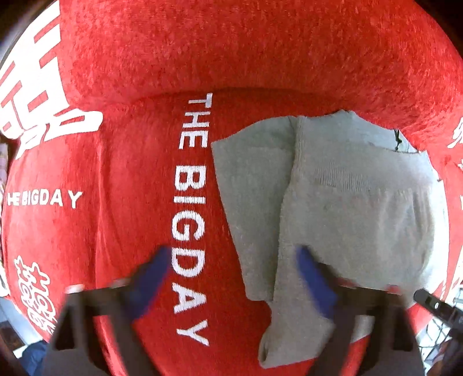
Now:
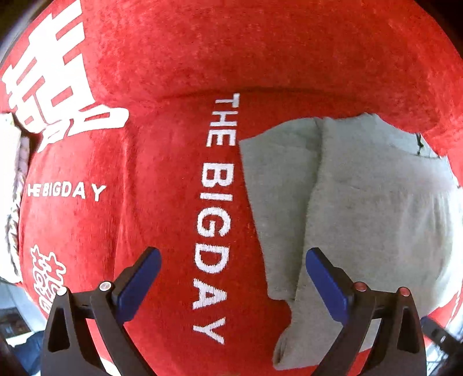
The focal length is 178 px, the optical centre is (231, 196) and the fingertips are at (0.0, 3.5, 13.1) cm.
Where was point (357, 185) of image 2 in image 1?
[333, 185]
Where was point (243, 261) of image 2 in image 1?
[219, 263]
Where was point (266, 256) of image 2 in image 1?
[242, 258]
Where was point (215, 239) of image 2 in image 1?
[190, 243]
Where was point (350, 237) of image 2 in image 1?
[327, 237]
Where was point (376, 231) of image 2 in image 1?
[354, 230]
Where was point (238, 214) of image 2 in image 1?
[211, 217]
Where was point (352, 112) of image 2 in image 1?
[327, 110]
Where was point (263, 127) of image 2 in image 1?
[235, 127]
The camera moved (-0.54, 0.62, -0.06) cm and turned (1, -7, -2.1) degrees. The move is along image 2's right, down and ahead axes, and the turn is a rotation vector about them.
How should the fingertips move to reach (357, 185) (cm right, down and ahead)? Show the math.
Same point in image 1: (333, 185)
Lens distortion: too large to triangulate
Estimated depth ≈ 15.8 cm
Right of the camera ≈ 13.8 cm
Down from the camera ≈ -1.2 cm
From the fingertips = (right, down, depth) - fingertips = (13.8, -1.2, 15.8) - (0.0, 3.5, 13.1) = (13.8, -4.7, 2.7) cm
Between the fingers? no
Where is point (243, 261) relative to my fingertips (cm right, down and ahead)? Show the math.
Same point in image 1: (219, 263)
Lens distortion: small
Corrected for the turn = (219, 263) rotated by (-1, 7, 2.1) degrees = (238, 266)
Parallax in x = 238 - 243 = -5 px, too small to triangulate
Estimated depth ≈ 17.0 cm
Right of the camera ≈ 1.2 cm
Down from the camera ≈ 6.5 cm
From the fingertips = (right, down, depth) - fingertips = (1.2, 6.5, 17.0) - (0.0, 3.5, 13.1) = (1.2, 3.0, 3.9) cm
Between the fingers? no
